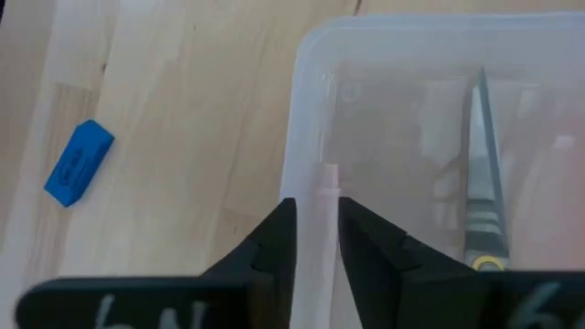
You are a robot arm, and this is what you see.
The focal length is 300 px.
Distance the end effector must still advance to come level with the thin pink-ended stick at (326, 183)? Roughly 2.4 cm ahead of the tips.
